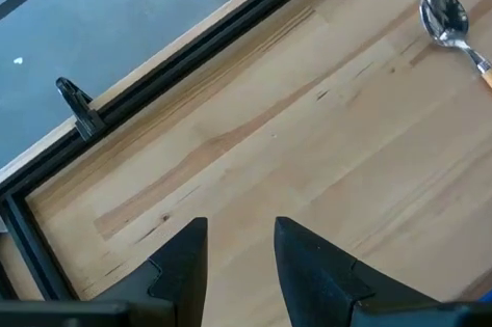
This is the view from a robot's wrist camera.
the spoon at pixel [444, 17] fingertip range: 355 mm
